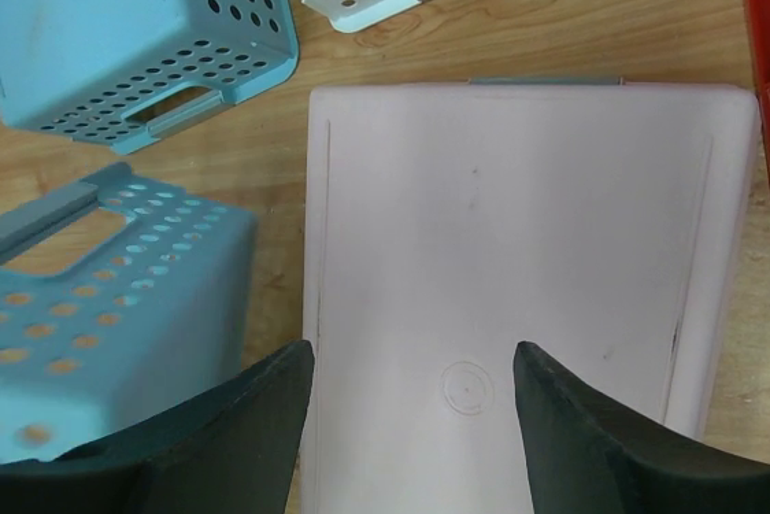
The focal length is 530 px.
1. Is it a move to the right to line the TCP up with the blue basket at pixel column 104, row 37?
no
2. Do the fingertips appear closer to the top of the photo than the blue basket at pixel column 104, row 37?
no
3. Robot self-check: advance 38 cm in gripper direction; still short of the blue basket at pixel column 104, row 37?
no
